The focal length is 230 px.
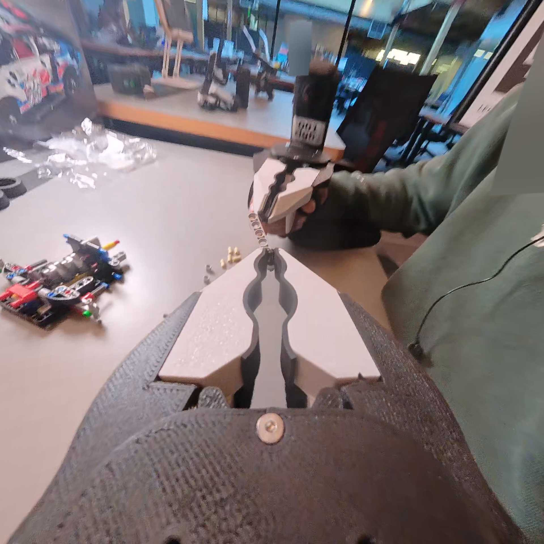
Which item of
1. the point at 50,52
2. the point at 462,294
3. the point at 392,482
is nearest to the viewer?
the point at 392,482

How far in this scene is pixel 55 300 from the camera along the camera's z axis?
8.04 inches

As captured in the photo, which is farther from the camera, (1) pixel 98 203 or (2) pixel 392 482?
(1) pixel 98 203

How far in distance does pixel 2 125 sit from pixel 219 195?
37.5 centimetres

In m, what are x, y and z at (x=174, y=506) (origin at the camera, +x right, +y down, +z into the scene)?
(-0.017, 0.041, 0.040)

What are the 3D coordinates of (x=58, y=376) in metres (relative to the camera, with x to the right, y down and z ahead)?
(-0.171, 0.084, 0.183)

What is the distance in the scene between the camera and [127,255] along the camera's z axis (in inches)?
11.52

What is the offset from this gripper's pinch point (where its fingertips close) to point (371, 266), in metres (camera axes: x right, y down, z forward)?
(0.157, 0.005, 0.207)

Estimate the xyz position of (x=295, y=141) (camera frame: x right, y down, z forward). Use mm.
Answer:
(31, -169, 295)

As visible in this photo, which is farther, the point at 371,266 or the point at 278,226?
the point at 371,266

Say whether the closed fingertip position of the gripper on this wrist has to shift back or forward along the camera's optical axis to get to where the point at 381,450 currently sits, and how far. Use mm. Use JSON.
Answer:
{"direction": "back", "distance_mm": 106}

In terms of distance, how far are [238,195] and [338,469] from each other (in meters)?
0.470

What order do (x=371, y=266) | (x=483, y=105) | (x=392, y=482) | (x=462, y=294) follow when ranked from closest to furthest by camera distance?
(x=392, y=482) → (x=462, y=294) → (x=371, y=266) → (x=483, y=105)

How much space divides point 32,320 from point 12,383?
54mm

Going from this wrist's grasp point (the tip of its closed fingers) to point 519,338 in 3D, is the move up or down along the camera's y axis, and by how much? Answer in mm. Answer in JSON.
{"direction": "down", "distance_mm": 64}

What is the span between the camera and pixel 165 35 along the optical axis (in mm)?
836

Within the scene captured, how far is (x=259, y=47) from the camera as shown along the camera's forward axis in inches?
122.52

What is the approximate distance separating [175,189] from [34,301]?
293 mm

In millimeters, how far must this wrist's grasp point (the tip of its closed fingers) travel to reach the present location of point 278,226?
149

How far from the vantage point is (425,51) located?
183.06 inches

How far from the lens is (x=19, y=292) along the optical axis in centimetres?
20.1

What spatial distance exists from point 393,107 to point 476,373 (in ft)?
3.561

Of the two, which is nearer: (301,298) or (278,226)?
(301,298)

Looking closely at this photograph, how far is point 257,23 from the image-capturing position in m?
4.173

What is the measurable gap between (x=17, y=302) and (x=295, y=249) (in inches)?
12.23

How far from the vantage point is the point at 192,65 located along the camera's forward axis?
234.9cm

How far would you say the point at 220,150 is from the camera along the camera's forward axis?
64.7cm
